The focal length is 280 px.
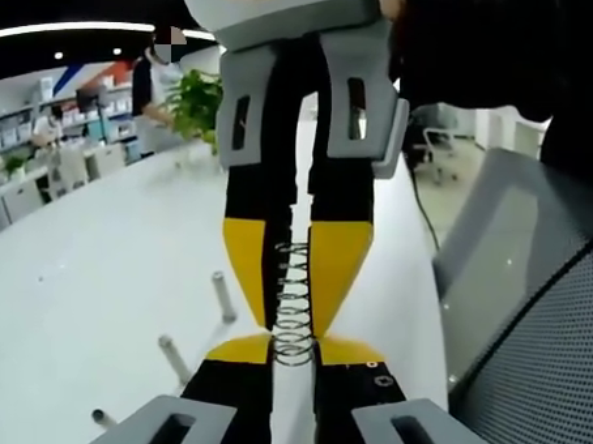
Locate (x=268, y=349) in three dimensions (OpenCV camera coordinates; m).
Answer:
(-0.011, 0.048, 0.097)

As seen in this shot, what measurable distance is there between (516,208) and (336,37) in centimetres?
23.7

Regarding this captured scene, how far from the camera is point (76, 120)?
9.630 ft

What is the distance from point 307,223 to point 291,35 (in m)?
0.37

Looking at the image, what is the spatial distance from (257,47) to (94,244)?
523mm

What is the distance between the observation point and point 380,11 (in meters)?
0.09

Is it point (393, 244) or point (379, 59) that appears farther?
point (393, 244)

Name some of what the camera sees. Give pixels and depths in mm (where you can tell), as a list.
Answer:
- metal pins [173, 361]: 181 mm
- spring [294, 304]

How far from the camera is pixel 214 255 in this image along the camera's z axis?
0.39 metres

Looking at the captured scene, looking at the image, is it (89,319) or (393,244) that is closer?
(89,319)

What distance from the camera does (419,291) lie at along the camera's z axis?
0.939 feet

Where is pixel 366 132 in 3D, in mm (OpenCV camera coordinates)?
(25, -32, 93)

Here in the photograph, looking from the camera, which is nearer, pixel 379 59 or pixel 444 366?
pixel 379 59

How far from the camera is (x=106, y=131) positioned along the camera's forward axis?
10.419 ft

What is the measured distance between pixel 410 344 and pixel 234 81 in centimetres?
25.0

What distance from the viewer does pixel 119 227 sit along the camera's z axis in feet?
1.67

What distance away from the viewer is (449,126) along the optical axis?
9.914 feet

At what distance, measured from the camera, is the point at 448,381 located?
187mm
